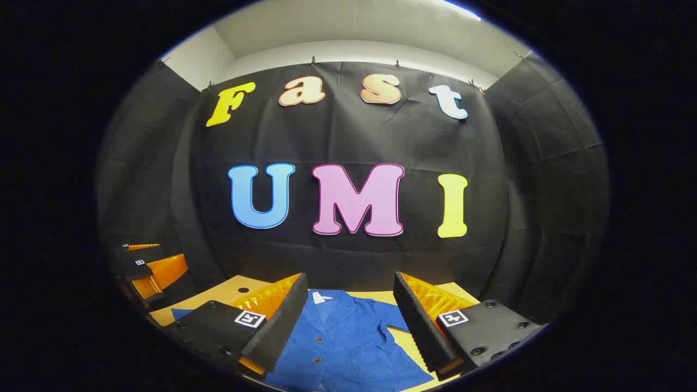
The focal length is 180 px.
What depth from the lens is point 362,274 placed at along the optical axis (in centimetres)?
69.3

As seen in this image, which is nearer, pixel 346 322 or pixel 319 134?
pixel 346 322

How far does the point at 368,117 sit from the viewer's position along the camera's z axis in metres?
0.708

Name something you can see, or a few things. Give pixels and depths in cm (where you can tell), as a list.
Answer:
- garment (342, 342)
- short sleeve (395, 320): 44.0 cm

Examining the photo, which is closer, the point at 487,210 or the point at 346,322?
the point at 346,322

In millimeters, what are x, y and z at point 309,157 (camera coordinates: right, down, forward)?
(-170, -206, 696)

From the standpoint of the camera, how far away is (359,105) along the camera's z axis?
2.342 feet

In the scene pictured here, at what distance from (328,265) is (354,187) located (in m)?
0.388

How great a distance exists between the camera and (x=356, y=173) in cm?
68.0

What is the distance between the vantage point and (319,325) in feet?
1.363

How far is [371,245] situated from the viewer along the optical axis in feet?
2.228

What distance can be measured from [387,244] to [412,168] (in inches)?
14.47

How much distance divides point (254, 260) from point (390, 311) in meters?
0.655

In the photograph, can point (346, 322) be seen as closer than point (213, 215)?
Yes

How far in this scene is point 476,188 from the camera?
68.1 centimetres

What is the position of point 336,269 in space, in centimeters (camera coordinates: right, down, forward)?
(-6.0, 33.5, 69.6)

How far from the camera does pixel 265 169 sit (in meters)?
0.694

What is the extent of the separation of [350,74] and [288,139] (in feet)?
1.837
